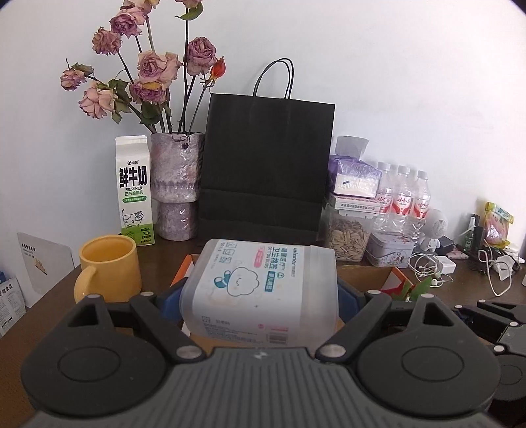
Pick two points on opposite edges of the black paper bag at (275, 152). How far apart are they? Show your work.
True span: about 24.8 cm
Edge pixels: (204, 144), (328, 158)
Span in pixels = sqrt((328 - 204)^2 + (158 - 144)^2) = 125 px
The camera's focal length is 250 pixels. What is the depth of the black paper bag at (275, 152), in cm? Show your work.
Depth = focal length * true span / span in pixels = 250 * 24.8 / 125 = 49.6 cm
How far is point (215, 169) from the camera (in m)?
0.488
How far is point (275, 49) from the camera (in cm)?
49.1
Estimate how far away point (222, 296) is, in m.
0.113
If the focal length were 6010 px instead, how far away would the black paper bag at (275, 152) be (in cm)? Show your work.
Depth = focal length * true span / span in pixels = 6010 * 24.8 / 125 = 1192.4 cm
